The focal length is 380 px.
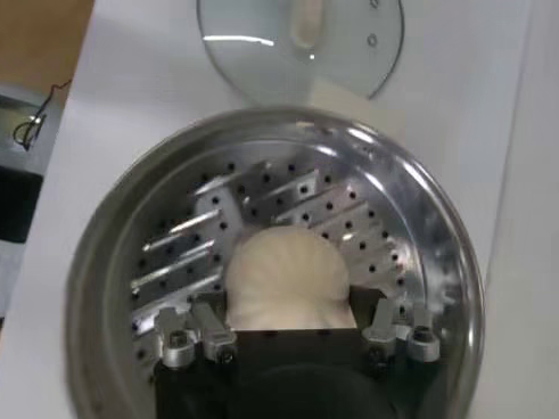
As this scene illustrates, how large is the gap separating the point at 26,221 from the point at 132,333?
74.5 centimetres

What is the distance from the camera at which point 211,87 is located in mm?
490

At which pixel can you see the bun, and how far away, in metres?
(288, 280), 0.226 metres

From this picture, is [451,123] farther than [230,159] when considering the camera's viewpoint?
Yes

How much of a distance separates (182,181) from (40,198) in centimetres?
23.8

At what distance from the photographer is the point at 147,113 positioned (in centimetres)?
47.5

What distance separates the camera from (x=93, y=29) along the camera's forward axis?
475mm

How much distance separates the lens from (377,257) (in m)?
0.34

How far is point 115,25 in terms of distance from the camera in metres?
0.48

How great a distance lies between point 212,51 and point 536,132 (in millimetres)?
478

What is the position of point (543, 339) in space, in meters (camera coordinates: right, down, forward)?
(0.370, 0.183, 0.516)

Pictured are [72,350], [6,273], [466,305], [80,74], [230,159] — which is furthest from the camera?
[6,273]

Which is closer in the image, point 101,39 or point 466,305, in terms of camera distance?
point 466,305

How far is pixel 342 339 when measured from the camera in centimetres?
15.8

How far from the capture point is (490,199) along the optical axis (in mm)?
527

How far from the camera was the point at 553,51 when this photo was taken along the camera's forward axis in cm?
56.4

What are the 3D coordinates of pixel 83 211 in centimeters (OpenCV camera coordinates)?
(-23.8, 0.2, 45.4)

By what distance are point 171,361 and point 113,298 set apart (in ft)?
0.62
